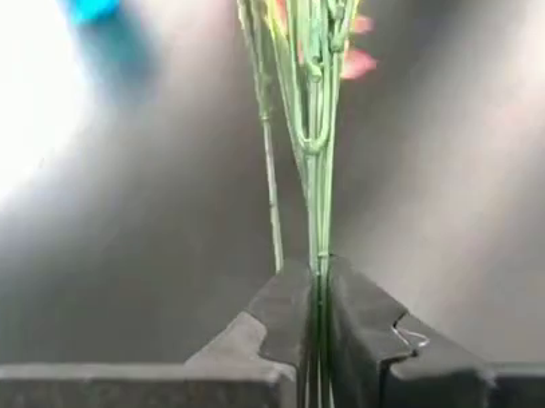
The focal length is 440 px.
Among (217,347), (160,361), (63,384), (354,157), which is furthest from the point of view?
(354,157)

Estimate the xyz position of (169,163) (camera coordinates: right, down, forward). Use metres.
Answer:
(-0.068, -0.027, 0.288)

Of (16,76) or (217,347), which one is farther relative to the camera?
(16,76)

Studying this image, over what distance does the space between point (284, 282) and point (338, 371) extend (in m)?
0.02

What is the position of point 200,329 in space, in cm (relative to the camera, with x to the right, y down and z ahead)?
(-4.0, 7.0, 24.2)

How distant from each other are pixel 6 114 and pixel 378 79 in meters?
0.27

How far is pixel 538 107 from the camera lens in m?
0.30

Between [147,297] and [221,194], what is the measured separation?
77 mm

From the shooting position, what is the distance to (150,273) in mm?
256

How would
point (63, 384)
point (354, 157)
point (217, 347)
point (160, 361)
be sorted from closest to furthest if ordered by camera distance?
point (63, 384)
point (217, 347)
point (160, 361)
point (354, 157)

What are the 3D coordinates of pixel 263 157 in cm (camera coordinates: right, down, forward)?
(-0.6, -3.1, 28.8)

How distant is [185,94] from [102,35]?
9.4 cm

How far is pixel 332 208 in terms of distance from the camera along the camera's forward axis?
0.887 ft

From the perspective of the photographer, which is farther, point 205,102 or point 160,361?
point 205,102

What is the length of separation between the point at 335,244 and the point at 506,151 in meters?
0.13

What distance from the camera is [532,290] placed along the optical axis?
24.6cm

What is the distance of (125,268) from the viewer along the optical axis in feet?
0.85

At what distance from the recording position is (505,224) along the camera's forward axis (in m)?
0.26

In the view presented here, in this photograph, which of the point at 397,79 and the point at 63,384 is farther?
the point at 397,79

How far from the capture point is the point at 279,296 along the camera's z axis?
0.08 meters

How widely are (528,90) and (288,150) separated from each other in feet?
0.58

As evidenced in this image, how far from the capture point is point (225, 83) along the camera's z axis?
0.32 meters

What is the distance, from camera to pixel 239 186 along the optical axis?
27.9 centimetres
